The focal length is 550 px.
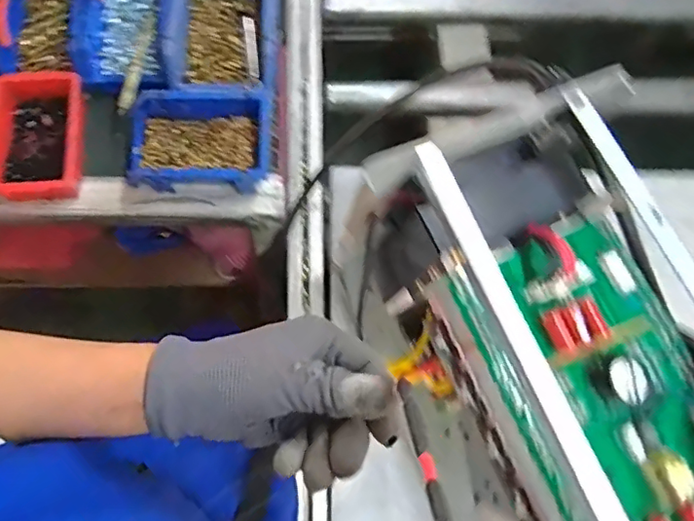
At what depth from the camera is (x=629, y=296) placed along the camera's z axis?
40.9cm

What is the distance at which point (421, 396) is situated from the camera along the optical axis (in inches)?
24.25

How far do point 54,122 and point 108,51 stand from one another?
0.109 m

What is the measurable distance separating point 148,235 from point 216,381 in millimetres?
596

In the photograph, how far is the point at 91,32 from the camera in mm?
611

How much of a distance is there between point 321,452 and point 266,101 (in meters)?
0.404

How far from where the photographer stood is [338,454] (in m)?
0.301

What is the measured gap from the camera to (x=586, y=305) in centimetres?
40.2

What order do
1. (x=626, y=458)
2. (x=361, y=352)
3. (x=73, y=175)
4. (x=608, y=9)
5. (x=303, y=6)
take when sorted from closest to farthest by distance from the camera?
1. (x=361, y=352)
2. (x=626, y=458)
3. (x=73, y=175)
4. (x=303, y=6)
5. (x=608, y=9)

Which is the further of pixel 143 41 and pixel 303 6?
pixel 303 6

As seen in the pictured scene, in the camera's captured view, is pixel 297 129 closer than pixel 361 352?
No

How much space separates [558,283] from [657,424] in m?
0.107

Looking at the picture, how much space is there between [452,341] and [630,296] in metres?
0.143

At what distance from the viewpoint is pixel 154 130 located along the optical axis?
2.028 feet

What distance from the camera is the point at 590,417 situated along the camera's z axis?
395mm

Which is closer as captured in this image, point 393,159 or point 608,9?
point 393,159

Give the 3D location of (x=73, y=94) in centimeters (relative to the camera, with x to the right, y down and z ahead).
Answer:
(-31.7, -19.1, 60.0)

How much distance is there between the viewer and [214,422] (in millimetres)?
321

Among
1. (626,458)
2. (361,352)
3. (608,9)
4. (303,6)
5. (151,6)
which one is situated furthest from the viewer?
(608,9)

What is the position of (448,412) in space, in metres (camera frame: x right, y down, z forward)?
(0.104, 0.158, 0.617)

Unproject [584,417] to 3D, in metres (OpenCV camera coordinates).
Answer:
(0.154, 0.101, 0.395)

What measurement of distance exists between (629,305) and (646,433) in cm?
8.2

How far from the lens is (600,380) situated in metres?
0.397
